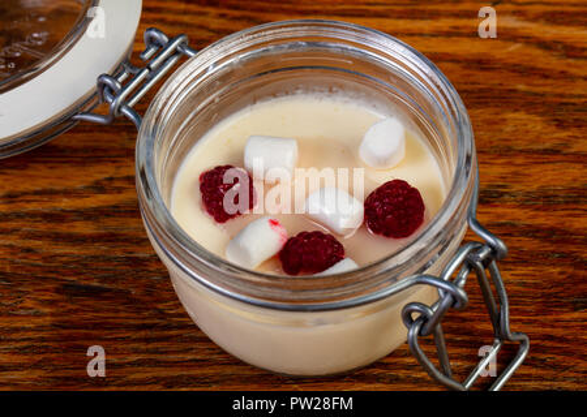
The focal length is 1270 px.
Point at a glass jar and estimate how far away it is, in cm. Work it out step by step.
Pixel: (303, 302)
Edges: (298, 373), (308, 21)
Size in pixels = sqrt((308 - 298)^2 + (373 - 21)^2) = 352 px
Real size ≈ 9.6 cm
Distance from the camera = focal length * real size / size in pixels = 1270 * 9.6 / 352 = 34.6 cm
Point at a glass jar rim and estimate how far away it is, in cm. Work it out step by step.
Pixel: (256, 278)
Edges: (138, 197), (475, 171)
Size in pixels = sqrt((475 - 138)^2 + (197 - 171)^2) = 338 px
Real size ≈ 8.8 cm
Distance from the camera = focal length * real size / size in pixels = 1270 * 8.8 / 338 = 33.1 cm
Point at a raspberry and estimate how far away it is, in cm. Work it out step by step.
Pixel: (311, 253)
Edges: (279, 258), (343, 248)
Size in pixels = sqrt((343 - 279)^2 + (258 - 248)^2) = 65 px
Real size ≈ 1.7 cm
Distance from the camera = focal length * real size / size in pixels = 1270 * 1.7 / 65 = 33.2 cm
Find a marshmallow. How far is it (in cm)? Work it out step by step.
Pixel: (256, 243)
Edges: (228, 259), (283, 227)
Size in pixels = sqrt((283 - 228)^2 + (259 - 227)^2) = 64 px
Real size ≈ 1.7 cm
Distance from the camera = focal length * real size / size in pixels = 1270 * 1.7 / 64 = 33.7 cm
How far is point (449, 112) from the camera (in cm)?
34.6
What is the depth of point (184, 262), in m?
0.325
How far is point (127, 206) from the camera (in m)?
0.398
